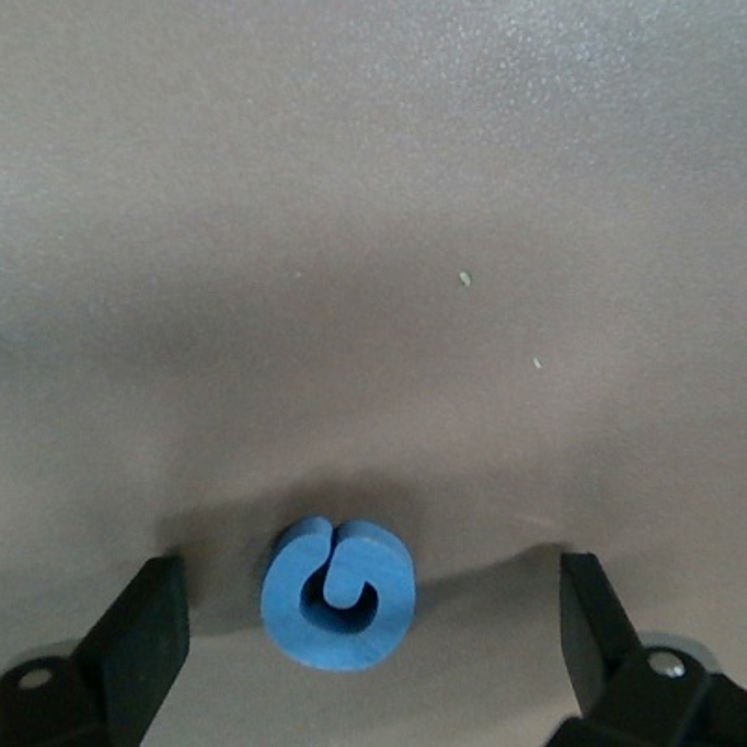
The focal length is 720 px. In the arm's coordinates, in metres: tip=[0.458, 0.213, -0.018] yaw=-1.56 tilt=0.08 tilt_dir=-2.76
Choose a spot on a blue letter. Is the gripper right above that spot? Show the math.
Blue letter: at (337, 593)
Going straight down, the gripper lands at: (373, 574)
Gap right in the picture ≈ -0.007 m
Gap up in the picture ≈ 0.009 m (measured in the arm's xy plane; from this camera angle, the point appears below the landing spot)
Picture right, in the arm's axes = (cos(yaw), sin(yaw)) = (cos(-1.56), sin(-1.56)) = (0.011, -1.000)
Picture up, in the arm's axes = (-sin(yaw), cos(yaw)) = (1.000, 0.011)
Move = gap right × picture right + gap up × picture up = -0.007 × (0.011, -1.000) + 0.009 × (1.000, 0.011) = (0.009, 0.007) m
Target = tip + move = (0.458, 0.213) + (0.009, 0.007) = (0.467, 0.220) m
Distance to move = √(0.009² + 0.007²) = 0.011 m
Lined up (within 0.02 m)? 0.011 < 0.02, so yes
